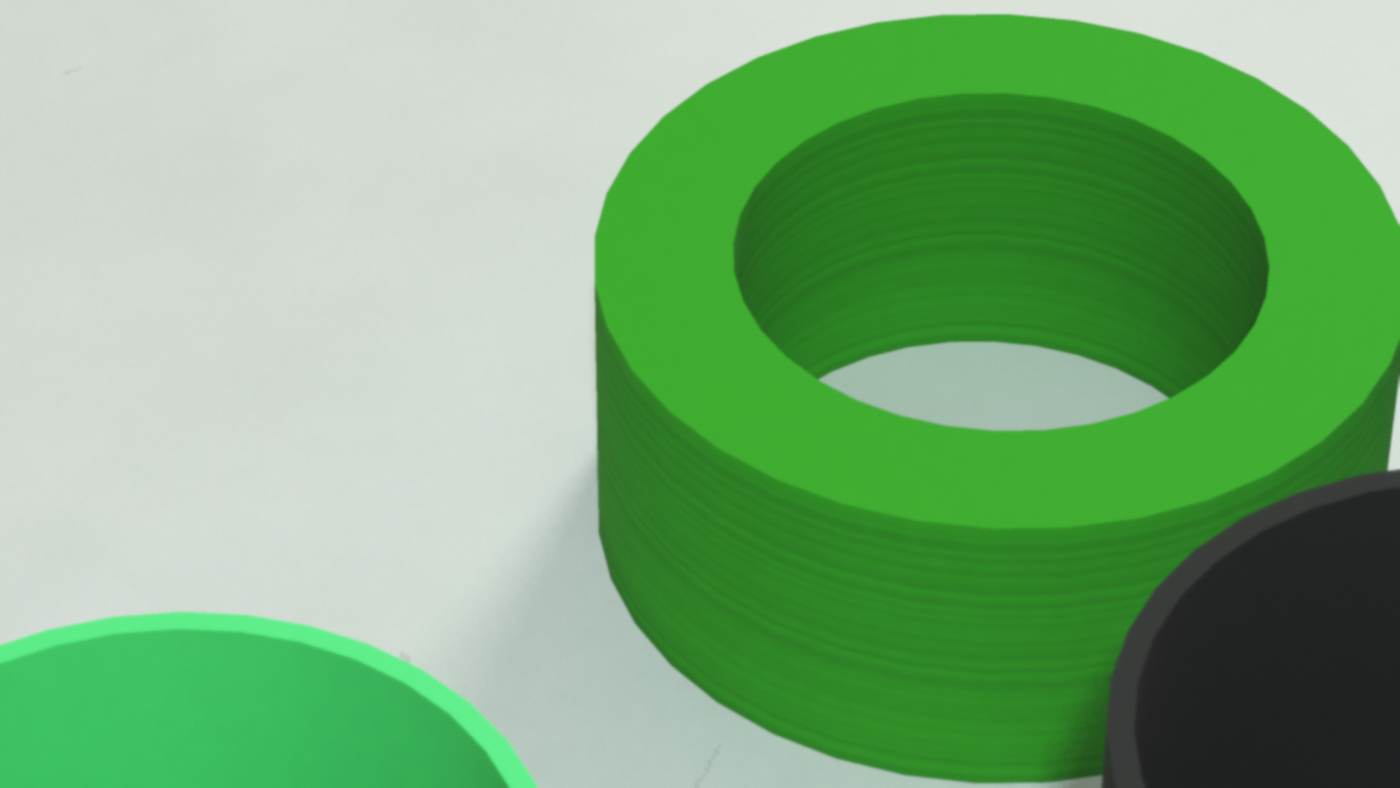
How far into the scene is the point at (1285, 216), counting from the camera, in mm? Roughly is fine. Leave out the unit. 693
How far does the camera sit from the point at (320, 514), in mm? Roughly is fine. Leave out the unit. 716
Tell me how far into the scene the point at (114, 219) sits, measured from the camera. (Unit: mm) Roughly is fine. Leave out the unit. 769
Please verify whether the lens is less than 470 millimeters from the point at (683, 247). No
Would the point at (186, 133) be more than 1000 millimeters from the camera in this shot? No
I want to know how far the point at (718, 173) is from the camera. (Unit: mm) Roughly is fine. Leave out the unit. 700
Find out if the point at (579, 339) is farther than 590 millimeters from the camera Yes
